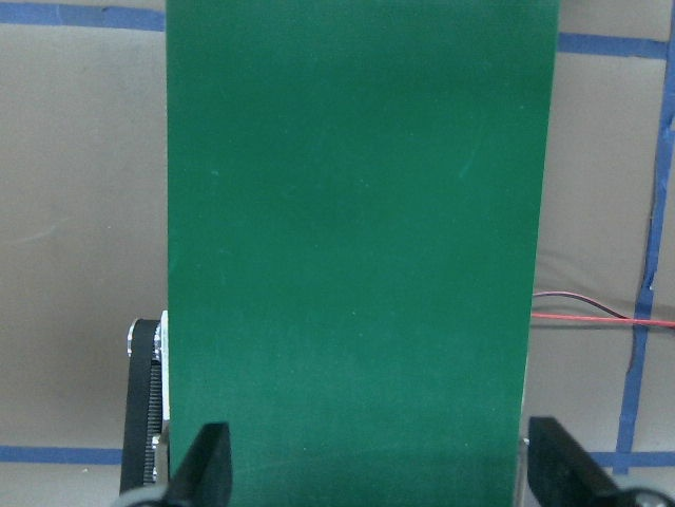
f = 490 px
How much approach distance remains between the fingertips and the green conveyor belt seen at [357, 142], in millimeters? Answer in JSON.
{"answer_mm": 42}
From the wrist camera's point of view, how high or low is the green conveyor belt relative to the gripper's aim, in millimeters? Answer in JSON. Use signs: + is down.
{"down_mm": -97}
